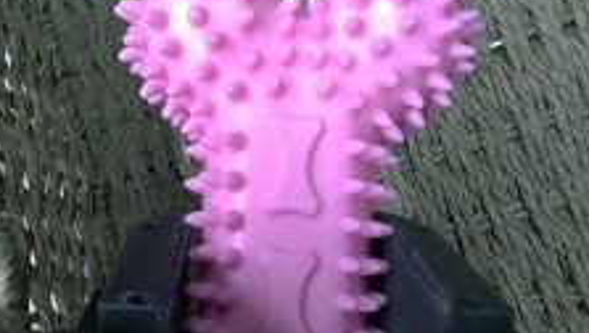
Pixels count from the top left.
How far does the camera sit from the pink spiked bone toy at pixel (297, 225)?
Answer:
7.5 cm
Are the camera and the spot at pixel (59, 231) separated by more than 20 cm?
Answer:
no
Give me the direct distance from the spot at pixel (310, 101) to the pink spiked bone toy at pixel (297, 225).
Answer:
1.6 cm
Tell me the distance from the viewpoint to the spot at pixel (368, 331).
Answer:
7.9 cm
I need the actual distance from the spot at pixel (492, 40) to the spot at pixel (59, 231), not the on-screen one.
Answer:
14.2 cm
